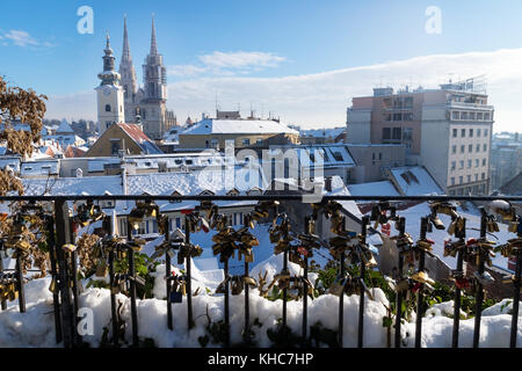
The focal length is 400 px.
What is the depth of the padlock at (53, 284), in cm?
252.7
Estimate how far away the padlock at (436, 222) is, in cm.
234.7
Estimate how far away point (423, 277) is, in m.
2.379
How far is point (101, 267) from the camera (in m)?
2.557
